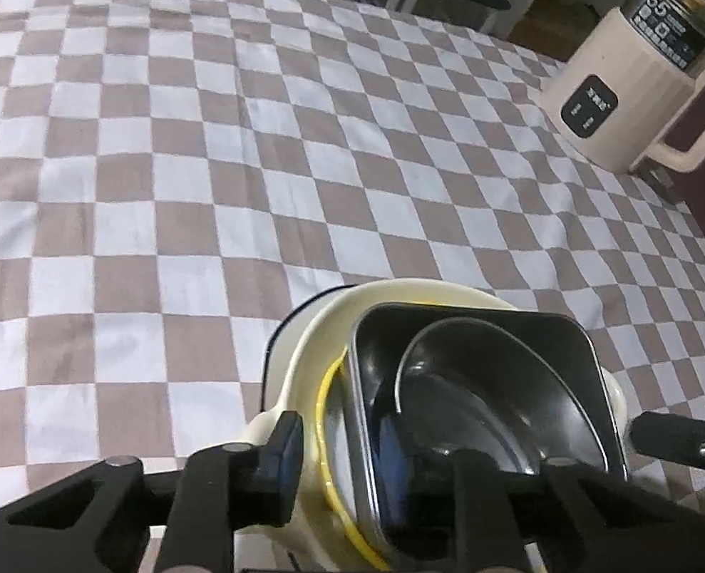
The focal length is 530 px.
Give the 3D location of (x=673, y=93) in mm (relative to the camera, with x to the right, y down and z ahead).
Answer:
(334, -203, 458)

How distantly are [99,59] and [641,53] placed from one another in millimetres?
503

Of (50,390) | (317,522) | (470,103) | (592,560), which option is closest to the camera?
(592,560)

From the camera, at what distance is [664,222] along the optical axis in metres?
0.55

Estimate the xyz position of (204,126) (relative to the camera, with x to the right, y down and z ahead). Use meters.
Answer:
(-0.105, -0.115, 0.361)

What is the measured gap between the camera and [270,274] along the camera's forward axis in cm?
31.6

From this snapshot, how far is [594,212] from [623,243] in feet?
0.14

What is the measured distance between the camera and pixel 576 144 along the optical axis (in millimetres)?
543

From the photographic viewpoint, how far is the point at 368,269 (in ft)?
1.14

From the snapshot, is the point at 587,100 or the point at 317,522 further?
the point at 587,100

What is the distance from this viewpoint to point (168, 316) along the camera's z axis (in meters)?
0.28

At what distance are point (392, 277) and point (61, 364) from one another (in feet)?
0.69

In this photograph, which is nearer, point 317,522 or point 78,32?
point 317,522

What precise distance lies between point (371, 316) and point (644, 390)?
0.983ft

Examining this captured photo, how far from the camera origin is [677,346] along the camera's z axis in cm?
43.6

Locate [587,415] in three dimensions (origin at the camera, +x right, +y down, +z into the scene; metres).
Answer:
(0.108, 0.059, 0.224)

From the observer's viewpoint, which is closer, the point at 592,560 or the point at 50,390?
the point at 592,560

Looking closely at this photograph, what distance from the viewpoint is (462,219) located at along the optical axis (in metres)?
0.41

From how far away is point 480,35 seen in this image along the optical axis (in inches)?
24.29

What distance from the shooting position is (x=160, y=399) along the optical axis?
0.25m

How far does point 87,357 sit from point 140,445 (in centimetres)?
5.4

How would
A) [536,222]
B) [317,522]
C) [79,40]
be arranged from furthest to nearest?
1. [536,222]
2. [79,40]
3. [317,522]

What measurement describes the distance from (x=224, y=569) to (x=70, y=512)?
0.04 m
